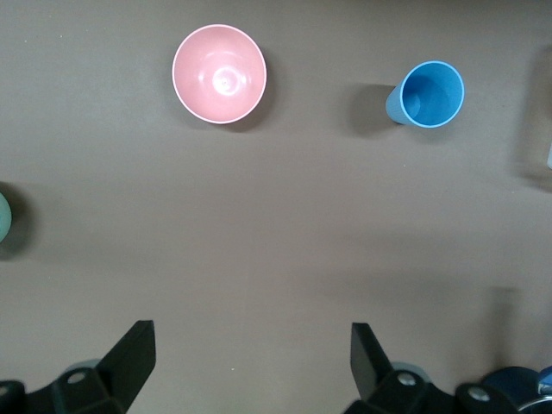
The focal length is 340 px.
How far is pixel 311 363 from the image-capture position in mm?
608

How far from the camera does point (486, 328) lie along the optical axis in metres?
0.59

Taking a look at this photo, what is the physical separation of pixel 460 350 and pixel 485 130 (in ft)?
1.27

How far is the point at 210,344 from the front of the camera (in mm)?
606

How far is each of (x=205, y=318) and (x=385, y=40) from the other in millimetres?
552

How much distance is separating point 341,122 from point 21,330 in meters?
0.68

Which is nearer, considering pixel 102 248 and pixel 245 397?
pixel 102 248

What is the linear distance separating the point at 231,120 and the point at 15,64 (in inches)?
14.56

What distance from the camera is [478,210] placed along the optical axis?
0.55 m

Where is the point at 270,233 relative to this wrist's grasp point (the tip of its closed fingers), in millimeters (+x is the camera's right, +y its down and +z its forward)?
(-2, -17, 405)

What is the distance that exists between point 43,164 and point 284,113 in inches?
16.26

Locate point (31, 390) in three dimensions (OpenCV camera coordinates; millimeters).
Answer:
(-468, 346, 630)

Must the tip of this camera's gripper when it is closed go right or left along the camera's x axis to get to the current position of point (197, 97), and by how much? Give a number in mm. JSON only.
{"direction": "left", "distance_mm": 113}

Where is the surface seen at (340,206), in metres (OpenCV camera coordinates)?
(0.104, -0.003, 0.558)

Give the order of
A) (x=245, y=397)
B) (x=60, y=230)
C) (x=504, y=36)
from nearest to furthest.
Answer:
(x=504, y=36), (x=60, y=230), (x=245, y=397)

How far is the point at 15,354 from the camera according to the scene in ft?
2.03

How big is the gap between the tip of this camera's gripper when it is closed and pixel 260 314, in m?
0.45

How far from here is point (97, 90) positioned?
53.5cm

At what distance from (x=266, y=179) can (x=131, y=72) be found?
27.4 cm

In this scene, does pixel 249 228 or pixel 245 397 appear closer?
pixel 249 228

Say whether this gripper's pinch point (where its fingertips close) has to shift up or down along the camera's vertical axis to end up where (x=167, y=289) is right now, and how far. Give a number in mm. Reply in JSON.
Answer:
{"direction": "down", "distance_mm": 84}

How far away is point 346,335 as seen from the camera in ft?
1.96

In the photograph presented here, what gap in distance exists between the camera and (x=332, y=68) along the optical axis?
0.52 m

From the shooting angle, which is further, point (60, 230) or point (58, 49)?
point (60, 230)

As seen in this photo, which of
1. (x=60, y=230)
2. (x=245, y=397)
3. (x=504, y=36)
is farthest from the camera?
(x=245, y=397)

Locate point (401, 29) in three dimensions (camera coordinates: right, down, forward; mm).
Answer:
(190, -275, 510)

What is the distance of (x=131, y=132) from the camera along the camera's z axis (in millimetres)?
545
